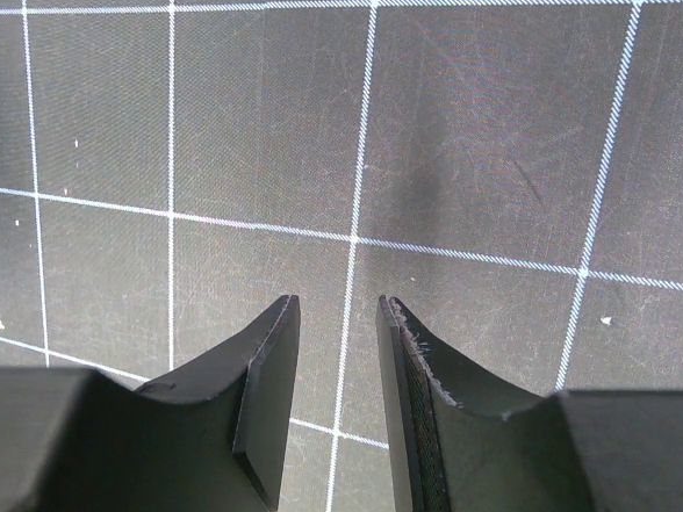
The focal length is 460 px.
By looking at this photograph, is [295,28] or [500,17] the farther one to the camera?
[295,28]

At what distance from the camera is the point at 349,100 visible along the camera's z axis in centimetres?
21.3

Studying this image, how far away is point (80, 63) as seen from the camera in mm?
259

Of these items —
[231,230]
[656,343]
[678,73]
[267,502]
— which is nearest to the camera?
[267,502]

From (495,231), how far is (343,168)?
0.252 ft

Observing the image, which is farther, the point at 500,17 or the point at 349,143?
the point at 349,143

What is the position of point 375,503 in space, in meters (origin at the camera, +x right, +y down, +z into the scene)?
(0.019, 0.137, 0.251)

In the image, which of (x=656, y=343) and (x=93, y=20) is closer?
(x=656, y=343)

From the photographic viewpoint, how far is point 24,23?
10.51 inches

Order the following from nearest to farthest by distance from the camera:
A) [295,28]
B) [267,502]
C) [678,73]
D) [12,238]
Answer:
[267,502] → [678,73] → [295,28] → [12,238]

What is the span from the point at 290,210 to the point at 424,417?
174 mm

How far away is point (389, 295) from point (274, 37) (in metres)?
0.14

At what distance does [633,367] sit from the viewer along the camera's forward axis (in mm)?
194

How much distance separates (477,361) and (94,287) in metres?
0.23

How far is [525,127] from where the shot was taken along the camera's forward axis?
0.625ft

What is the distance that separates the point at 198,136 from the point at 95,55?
0.08m

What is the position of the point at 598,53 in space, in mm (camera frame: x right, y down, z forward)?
(102, -80, 177)

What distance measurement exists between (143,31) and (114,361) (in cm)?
20.0

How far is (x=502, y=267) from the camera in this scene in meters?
0.20

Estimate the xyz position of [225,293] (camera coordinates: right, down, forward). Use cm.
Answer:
(-6.5, 2.1, 25.6)

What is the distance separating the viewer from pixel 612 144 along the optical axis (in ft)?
0.59

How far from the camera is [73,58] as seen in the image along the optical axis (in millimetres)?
260

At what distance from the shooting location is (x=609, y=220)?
18.7cm
